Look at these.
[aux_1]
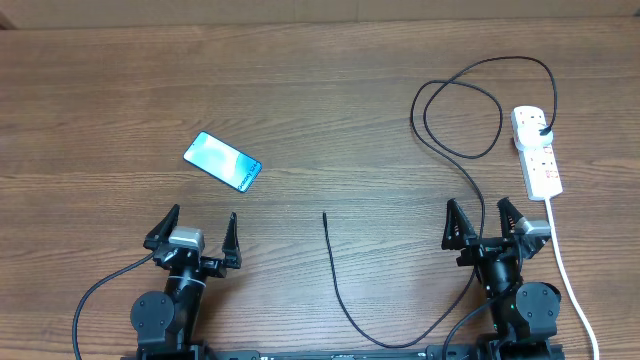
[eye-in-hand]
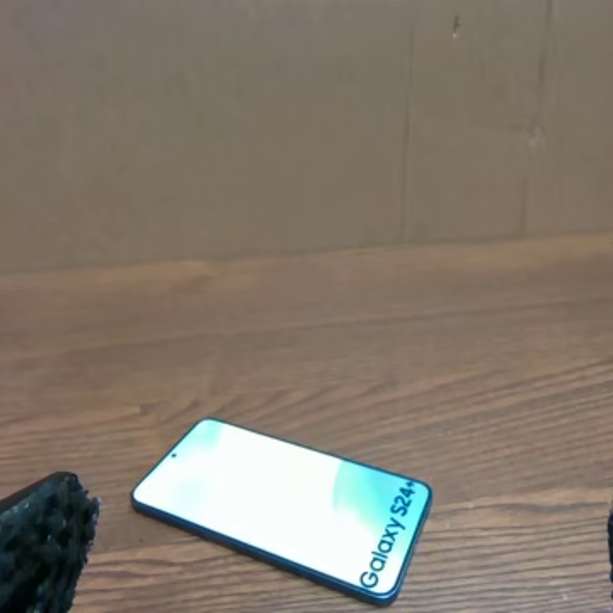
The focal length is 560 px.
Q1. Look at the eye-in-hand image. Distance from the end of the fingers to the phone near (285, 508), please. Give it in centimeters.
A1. 21.9 cm

